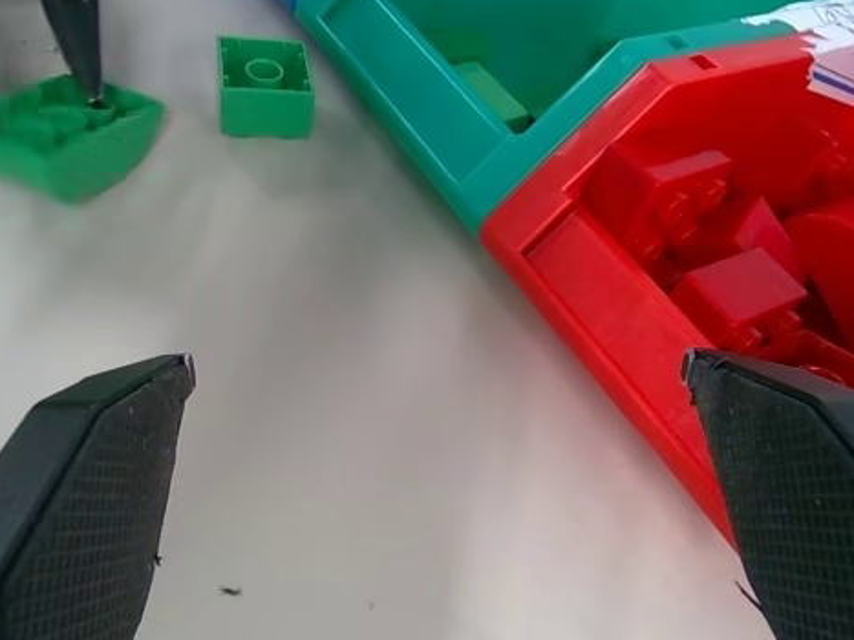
Q1. Tell me if the small green square brick at <266, 81> would slide into a 1 centimeter opening without touching the sides. Write 1 for yes and 0 for no.
A1. 0

Q2. Camera distance of the small green square brick at <266, 81> in centimetres?
A2. 23.4 centimeters

